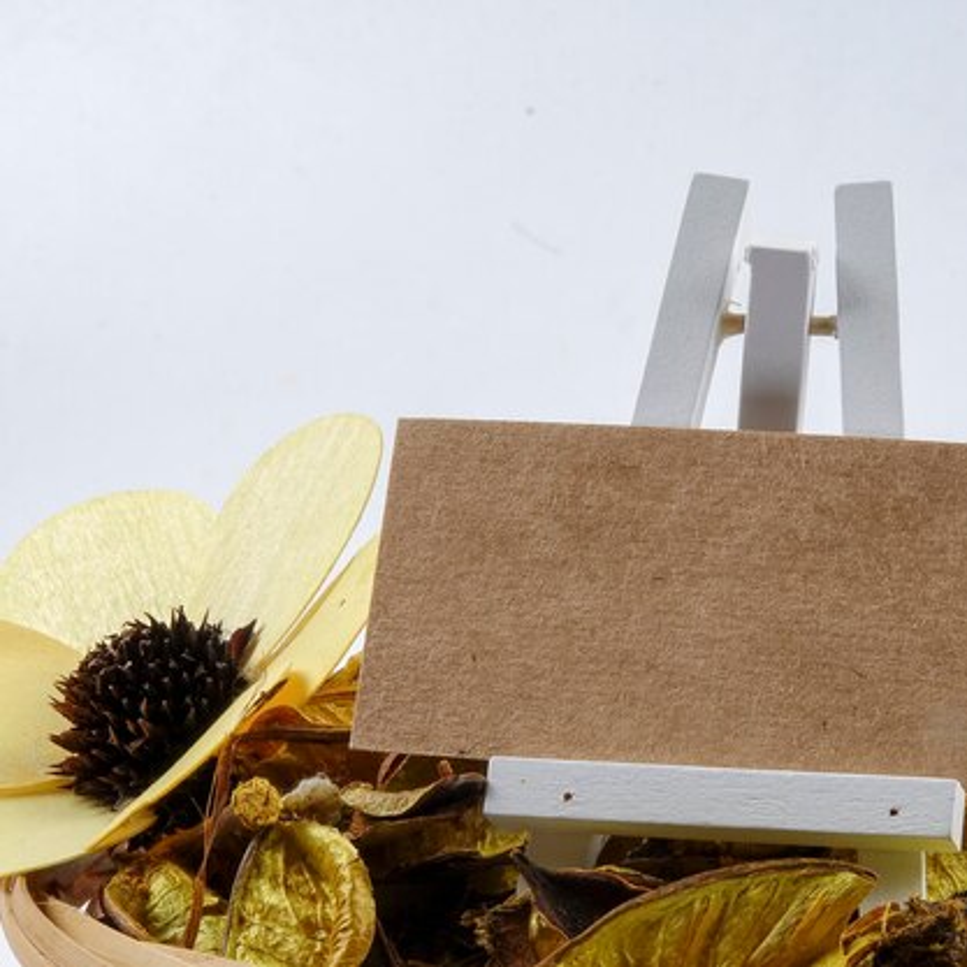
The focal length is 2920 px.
Let me know the depth of the miniature white easel. (Unit: m) No need to be exact. Leave out the unit.
0.34
Estimate the camera's range to the blank kraft cardboard card. (Unit: m) No need to be exact. Leave out the unit.
0.31
What's the depth of the cream colored petal at (279, 673) in this frame? (Unit: m) No need to be exact. Leave out the unit.
0.34
How much distance lies between the dark brown flower center at (144, 701) and the miniature white easel at (764, 404), point to point? (Unit: m) No need to be exact. Leave out the unit.
0.08
Please tell me whether pixel (418, 534) or pixel (156, 543) is farther from the camera.
pixel (156, 543)
Could you estimate how far the dark brown flower center is from the camera? (Unit: m) No need to be exact. Leave out the unit.
0.34
